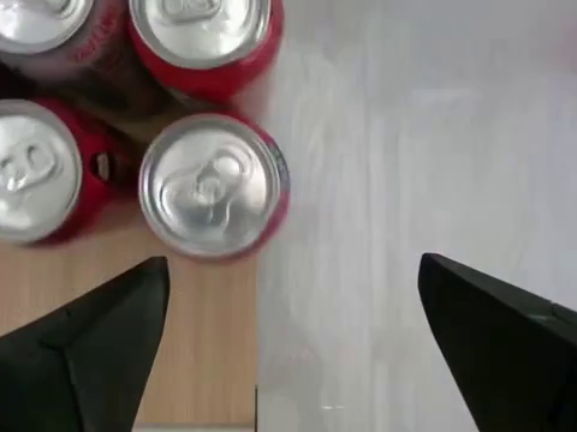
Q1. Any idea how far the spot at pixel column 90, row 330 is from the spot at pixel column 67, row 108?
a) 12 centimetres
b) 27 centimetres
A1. a

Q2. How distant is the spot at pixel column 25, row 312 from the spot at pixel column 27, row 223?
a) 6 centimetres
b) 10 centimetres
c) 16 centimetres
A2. c

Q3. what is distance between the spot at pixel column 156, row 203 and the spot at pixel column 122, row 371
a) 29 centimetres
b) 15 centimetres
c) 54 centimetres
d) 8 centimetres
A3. d

